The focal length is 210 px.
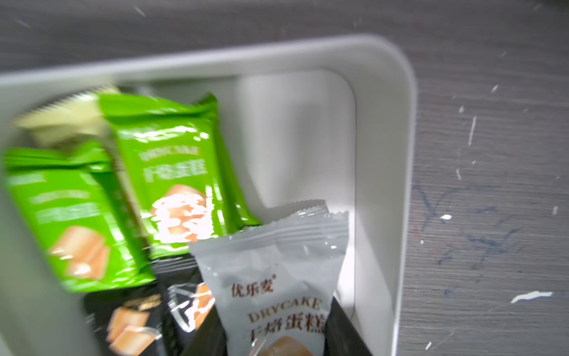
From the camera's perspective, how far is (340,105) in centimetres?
12.8

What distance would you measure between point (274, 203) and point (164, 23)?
4.44 inches

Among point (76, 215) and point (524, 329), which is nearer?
point (76, 215)

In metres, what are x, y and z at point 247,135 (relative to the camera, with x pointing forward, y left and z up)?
(0.130, 0.023, 0.024)

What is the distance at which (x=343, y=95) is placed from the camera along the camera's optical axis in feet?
0.42

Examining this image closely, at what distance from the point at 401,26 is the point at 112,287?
20.9cm

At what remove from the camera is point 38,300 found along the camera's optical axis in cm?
10.6

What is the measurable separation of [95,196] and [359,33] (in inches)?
6.13

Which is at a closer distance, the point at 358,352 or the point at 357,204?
the point at 358,352

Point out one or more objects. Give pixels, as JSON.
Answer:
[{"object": "storage box", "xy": [382, 156]}, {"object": "white packet", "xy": [276, 272]}]

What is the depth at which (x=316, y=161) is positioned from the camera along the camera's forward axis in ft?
0.45

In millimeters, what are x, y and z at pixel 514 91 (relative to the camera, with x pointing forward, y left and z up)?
(130, -139, 48)

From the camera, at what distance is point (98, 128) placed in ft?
0.34

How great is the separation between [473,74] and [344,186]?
0.10 m

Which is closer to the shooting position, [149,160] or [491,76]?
[149,160]

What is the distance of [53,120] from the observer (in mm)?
104

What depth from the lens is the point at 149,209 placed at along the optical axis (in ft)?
0.34

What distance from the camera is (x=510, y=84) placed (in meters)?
0.13
